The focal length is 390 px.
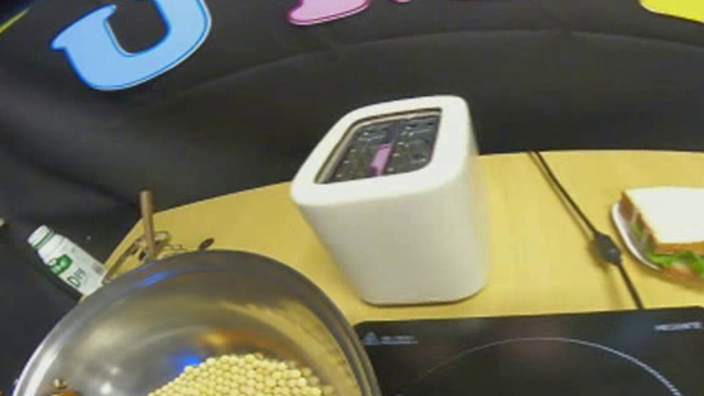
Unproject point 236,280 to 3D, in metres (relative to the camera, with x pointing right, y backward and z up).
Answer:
(-0.065, -0.201, -0.046)

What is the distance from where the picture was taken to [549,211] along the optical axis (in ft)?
1.225

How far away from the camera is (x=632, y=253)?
273mm

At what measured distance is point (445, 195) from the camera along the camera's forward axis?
22.7 centimetres

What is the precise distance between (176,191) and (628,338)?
83.7 centimetres

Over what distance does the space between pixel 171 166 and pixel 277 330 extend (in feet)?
2.179

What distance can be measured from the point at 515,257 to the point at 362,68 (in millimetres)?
390

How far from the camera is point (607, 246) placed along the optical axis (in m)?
0.279

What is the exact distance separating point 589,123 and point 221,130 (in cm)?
61.2

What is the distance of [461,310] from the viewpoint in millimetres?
291

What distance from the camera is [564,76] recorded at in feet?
1.550

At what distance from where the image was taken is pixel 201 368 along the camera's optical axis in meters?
0.212

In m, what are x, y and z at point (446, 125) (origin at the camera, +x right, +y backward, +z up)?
(0.067, -0.283, 0.066)

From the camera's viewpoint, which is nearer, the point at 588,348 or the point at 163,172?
the point at 588,348

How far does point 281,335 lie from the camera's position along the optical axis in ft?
0.642

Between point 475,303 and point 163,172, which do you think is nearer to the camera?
point 475,303

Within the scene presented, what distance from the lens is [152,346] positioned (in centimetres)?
21.7

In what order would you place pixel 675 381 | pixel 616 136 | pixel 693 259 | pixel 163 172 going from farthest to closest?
pixel 163 172 > pixel 616 136 > pixel 693 259 > pixel 675 381

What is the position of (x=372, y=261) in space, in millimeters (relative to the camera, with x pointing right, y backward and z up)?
(15, -279, -53)

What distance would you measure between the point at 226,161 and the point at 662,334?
72.1 cm

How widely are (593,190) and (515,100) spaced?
0.700ft

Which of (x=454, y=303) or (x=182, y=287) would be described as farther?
(x=454, y=303)

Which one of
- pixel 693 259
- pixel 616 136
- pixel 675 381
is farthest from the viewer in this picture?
pixel 616 136
